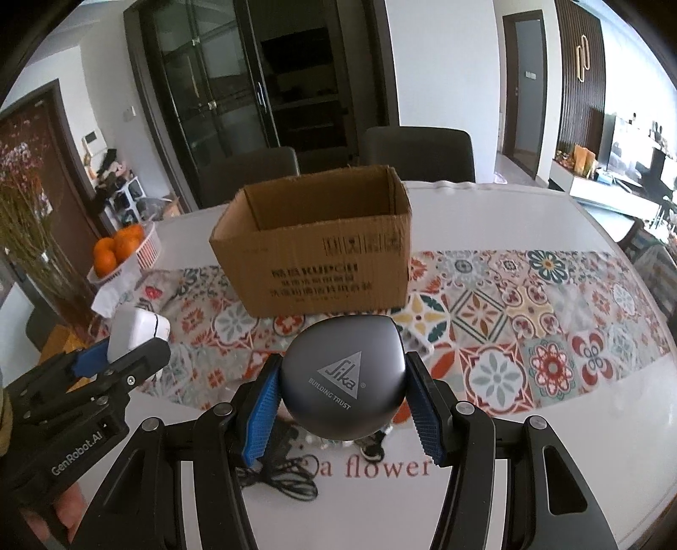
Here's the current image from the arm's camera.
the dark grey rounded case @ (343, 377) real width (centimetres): 5.1
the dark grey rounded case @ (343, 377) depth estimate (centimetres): 9.6
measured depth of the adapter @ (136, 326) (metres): 0.115
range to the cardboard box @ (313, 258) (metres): 0.282
